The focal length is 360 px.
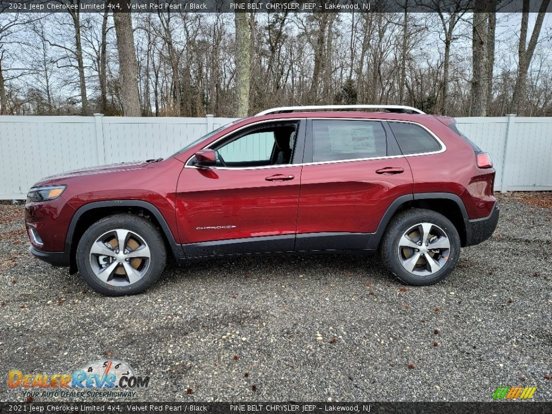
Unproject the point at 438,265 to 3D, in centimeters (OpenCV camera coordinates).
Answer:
(165, 60, 370)

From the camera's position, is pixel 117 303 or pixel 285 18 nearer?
pixel 117 303

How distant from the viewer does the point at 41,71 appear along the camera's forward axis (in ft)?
71.9

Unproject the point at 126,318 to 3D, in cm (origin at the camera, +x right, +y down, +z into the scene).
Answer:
(-127, 95, 310)

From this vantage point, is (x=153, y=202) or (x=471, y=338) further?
(x=153, y=202)

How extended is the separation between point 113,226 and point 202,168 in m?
0.99

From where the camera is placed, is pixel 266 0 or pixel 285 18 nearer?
pixel 266 0

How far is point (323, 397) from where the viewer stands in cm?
218

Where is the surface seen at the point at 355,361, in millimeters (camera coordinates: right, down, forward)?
(551, 1071, 2520)

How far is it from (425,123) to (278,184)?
1691 millimetres

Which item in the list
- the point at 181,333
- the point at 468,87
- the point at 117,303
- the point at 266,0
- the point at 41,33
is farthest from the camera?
the point at 468,87

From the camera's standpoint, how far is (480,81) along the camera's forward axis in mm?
10938

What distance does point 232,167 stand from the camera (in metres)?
3.58

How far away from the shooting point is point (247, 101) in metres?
9.60

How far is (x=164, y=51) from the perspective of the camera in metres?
26.5

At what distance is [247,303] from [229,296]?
0.26 meters

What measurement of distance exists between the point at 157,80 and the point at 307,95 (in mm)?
15264

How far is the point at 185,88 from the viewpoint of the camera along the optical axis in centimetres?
2620

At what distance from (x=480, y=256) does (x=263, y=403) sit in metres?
3.82

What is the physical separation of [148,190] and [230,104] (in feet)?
65.6

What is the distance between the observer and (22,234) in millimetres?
5902

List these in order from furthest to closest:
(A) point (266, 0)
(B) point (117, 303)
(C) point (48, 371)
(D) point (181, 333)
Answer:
(A) point (266, 0) > (B) point (117, 303) > (D) point (181, 333) > (C) point (48, 371)

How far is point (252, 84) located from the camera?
65.5 feet
